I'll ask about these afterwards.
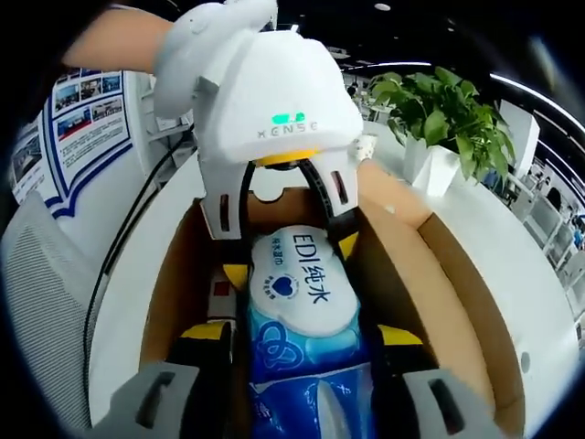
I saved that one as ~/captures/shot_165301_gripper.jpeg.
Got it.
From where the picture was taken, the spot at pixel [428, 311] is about 3.9 inches away.
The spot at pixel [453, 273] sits 7.2 inches from the camera.
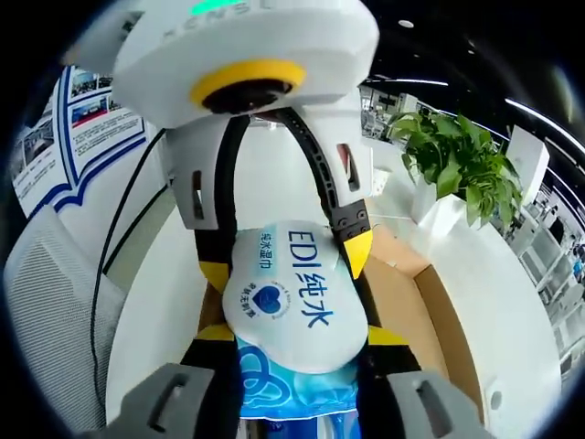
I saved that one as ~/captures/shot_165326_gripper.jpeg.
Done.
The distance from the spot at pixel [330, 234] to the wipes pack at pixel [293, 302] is 2.4 inches.
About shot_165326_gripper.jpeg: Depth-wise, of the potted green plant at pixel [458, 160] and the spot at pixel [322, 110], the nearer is the spot at pixel [322, 110].
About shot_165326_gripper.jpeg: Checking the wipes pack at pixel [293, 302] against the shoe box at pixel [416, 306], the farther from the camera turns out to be the shoe box.
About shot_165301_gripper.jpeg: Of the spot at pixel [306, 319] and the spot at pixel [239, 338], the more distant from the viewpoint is the spot at pixel [239, 338].
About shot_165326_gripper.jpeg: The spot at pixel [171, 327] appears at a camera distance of 7.6 inches.
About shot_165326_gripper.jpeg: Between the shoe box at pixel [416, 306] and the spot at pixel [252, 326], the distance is 9.3 inches.
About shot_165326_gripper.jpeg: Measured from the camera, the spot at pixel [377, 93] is 173.3 inches away.
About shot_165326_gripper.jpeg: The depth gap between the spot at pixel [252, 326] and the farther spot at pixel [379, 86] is 163.1 inches.
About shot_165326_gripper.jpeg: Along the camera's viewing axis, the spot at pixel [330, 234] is 5.4 inches out.
